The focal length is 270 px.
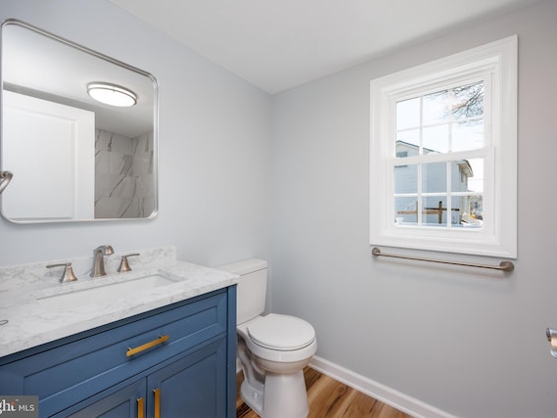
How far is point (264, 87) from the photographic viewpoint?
2237 mm

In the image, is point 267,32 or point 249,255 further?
point 249,255

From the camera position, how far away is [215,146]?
189 centimetres

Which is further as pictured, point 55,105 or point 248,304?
point 248,304

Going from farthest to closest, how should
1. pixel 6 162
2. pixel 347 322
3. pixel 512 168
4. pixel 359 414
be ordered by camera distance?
1. pixel 347 322
2. pixel 359 414
3. pixel 512 168
4. pixel 6 162

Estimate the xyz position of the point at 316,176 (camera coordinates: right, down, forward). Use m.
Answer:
(0.30, -0.25, 2.07)

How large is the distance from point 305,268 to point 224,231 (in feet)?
2.35

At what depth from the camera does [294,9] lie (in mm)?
1366

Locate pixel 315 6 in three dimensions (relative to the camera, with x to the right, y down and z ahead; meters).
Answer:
(0.19, -1.03, 1.34)

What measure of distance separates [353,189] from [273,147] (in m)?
0.86

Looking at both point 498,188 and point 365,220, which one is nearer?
point 498,188

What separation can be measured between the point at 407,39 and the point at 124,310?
2.00m

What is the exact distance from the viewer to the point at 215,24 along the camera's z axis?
1505 millimetres

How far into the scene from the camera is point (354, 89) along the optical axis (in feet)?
6.12

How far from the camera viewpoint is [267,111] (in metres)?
2.33

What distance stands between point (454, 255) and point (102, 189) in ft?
6.38

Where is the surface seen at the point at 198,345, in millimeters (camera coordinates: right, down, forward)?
(-347, 590, 1158)

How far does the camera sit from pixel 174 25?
4.99ft

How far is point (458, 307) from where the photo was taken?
4.87ft

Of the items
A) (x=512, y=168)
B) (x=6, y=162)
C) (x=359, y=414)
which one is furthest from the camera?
(x=359, y=414)

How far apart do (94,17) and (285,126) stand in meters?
1.38

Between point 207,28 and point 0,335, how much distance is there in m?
1.63

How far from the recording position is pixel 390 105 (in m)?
1.81
